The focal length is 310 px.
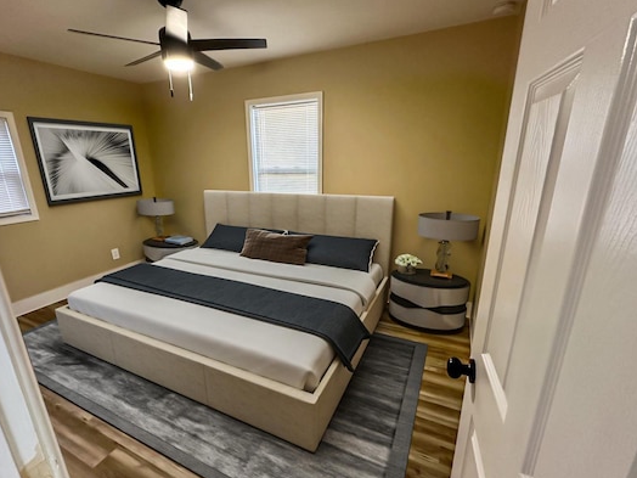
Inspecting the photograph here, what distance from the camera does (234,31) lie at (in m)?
2.53

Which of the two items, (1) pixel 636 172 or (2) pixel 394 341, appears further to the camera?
(2) pixel 394 341

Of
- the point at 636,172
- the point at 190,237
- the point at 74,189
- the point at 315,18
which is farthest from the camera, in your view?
the point at 190,237

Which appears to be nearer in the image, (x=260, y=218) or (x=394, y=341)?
(x=394, y=341)

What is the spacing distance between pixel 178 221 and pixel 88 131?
4.96 ft

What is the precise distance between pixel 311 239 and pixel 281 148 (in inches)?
45.0

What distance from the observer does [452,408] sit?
198cm

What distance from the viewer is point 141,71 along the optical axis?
11.2ft

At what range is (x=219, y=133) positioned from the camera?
12.2ft

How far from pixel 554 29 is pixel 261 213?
125 inches

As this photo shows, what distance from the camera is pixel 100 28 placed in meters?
2.32

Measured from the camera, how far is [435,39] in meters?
2.75

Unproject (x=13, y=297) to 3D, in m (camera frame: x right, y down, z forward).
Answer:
(-3.08, 0.59, 2.82)

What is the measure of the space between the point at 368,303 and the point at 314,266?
0.65 metres

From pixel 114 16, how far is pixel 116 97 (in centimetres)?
188

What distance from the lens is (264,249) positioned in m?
3.10

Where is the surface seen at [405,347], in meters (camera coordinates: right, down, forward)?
(0.69, 0.89, 2.58)

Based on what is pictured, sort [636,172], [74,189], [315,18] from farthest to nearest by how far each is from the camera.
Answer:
[74,189]
[315,18]
[636,172]

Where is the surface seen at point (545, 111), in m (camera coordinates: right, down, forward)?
(0.43, -0.24, 0.64)

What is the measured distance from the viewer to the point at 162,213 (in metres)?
3.88

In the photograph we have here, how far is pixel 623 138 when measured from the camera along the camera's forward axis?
39 centimetres

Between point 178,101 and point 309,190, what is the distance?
2.08 metres
